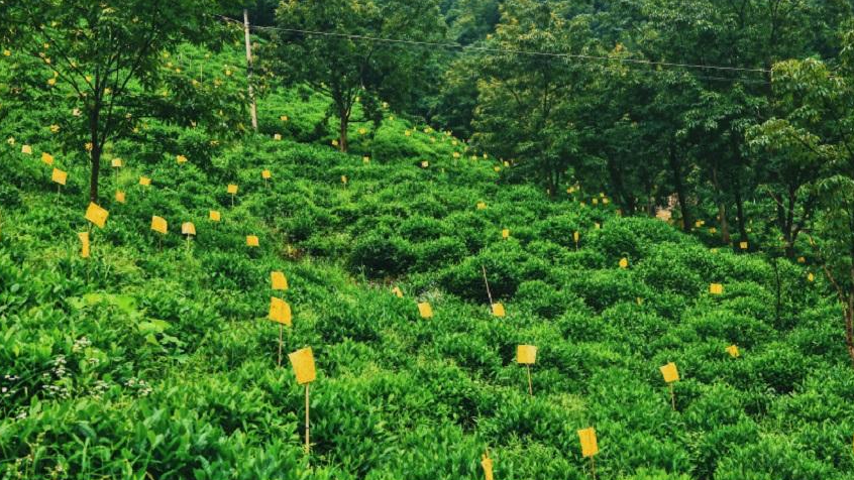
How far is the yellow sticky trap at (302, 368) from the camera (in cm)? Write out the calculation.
Edges: (298, 349), (308, 384)
True size ≈ 29.3 cm
Apparent size = √((308 − 298)² + (384 − 349)²) = 36 px
Focal length ≈ 560 px
Distance = focal length × true size / apparent size = 560 × 29.3 / 36 = 455.8 cm
